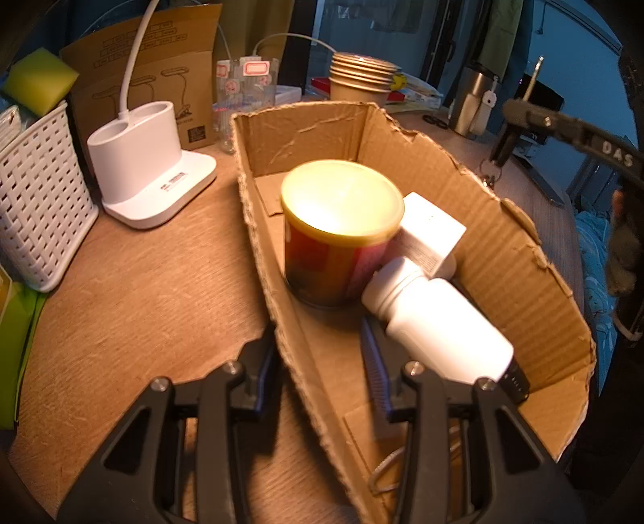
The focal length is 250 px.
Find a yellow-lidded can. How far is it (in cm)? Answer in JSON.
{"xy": [340, 233], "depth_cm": 9.0}
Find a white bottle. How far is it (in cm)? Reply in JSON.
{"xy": [434, 318], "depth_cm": 9.6}
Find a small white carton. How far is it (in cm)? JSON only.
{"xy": [432, 236], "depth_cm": 12.0}
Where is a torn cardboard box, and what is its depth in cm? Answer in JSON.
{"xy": [503, 257], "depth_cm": 11.5}
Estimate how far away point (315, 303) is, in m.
0.133
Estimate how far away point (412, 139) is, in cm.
16.0
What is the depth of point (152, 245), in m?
0.149
